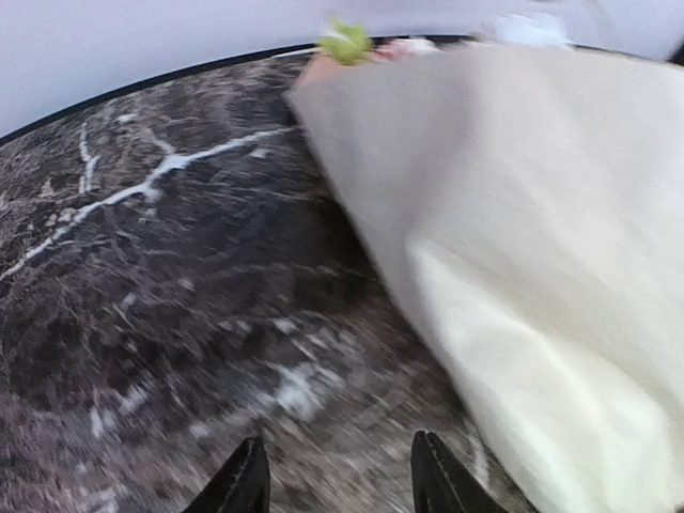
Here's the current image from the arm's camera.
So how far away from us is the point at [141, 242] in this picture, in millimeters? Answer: The point at [141, 242] sits about 209 mm away.
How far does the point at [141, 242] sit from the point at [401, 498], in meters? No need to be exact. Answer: Looks like 0.21 m.
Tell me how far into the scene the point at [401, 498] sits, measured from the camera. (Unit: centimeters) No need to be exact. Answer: 17 cm.
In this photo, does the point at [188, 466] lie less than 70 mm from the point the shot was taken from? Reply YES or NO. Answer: NO
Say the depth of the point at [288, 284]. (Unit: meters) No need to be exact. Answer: I'd say 0.21 m.
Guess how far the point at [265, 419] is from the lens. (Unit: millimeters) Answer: 178 mm from the camera.
